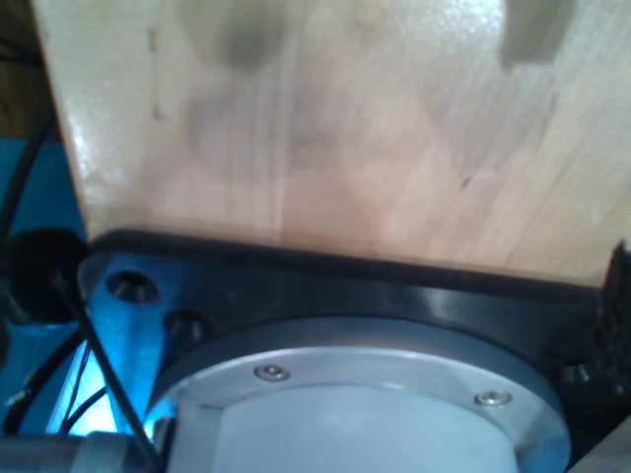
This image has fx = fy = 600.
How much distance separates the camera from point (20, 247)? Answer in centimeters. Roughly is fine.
14
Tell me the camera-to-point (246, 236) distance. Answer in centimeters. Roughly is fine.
13
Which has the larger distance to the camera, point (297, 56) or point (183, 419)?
point (183, 419)
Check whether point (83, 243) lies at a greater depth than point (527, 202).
yes
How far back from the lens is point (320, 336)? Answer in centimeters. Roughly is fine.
13
